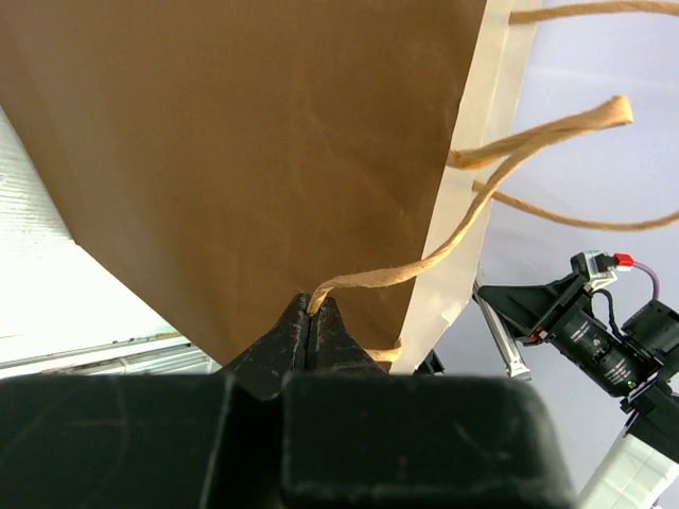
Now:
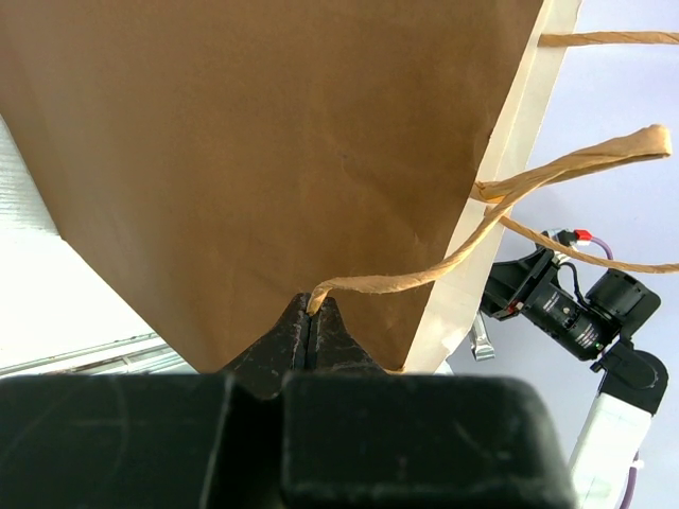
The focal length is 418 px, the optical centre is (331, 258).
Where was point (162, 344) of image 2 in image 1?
[160, 348]
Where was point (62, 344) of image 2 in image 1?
[62, 341]
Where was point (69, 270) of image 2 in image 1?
[73, 266]
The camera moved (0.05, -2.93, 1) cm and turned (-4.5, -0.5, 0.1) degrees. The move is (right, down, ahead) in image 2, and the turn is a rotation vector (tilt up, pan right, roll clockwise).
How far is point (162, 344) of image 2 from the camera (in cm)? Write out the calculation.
Match in image 1: (160, 348)
Lens distortion: small
With the camera's turn undone = (160, 348) rotated by (4.5, 0.5, -0.1) degrees = (167, 314)
Shift in y = 314 - 344 = -30 px
Pixels from centre = 314 - 258 = 56 px
Depth = (focal length * move down - pixels from centre * move ahead) / shift = (418 * (-2.93) - 56 * 1) / (-30) = (-1224.74 - 56) / (-30) = -1280.74 / (-30) = 42.7 cm
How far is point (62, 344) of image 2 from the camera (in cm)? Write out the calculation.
Match in image 1: (62, 341)
Lens distortion: small
With the camera's turn undone = (62, 341) rotated by (4.5, 0.5, -0.1) degrees = (71, 307)
Shift in y = 307 - 344 = -37 px
Pixels from centre = 307 - 258 = 49 px
Depth = (focal length * move down - pixels from centre * move ahead) / shift = (418 * (-2.93) - 49 * 1) / (-37) = (-1224.74 - 49) / (-37) = -1273.74 / (-37) = 34.4 cm
